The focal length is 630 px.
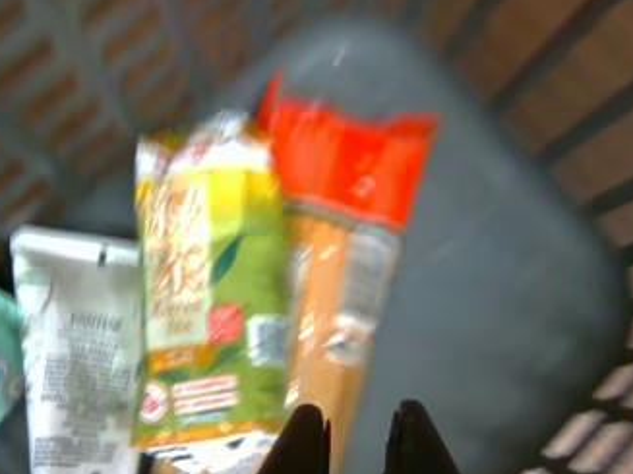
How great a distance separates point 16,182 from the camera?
0.815ft

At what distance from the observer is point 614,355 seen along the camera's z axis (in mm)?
297

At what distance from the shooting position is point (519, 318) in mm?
310

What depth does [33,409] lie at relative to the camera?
0.800 feet

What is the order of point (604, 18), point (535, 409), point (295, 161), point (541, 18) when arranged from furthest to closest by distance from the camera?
point (535, 409) → point (295, 161) → point (541, 18) → point (604, 18)

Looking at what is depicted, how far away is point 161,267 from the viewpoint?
9.88 inches

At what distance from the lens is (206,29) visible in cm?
25.5

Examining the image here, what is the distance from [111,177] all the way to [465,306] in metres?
0.181

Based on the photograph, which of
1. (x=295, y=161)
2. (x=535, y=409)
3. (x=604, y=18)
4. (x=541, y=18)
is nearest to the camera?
(x=604, y=18)

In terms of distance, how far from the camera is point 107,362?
26.4 cm

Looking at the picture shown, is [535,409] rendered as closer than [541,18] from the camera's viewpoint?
No

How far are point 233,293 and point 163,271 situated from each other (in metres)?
0.029

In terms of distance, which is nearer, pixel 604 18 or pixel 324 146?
pixel 604 18

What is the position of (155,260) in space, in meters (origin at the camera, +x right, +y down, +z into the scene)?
(-0.063, 0.009, 0.252)

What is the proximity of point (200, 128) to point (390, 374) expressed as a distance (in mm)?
148

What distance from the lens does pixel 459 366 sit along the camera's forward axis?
307 millimetres

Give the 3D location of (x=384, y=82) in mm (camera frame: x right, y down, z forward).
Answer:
(35, -80, 323)

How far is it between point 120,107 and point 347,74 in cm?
11.9

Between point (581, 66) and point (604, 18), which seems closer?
point (604, 18)

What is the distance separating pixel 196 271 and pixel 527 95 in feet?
0.540

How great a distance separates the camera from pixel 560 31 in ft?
0.774

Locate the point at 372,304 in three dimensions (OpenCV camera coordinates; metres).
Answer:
(0.025, 0.030, 0.281)
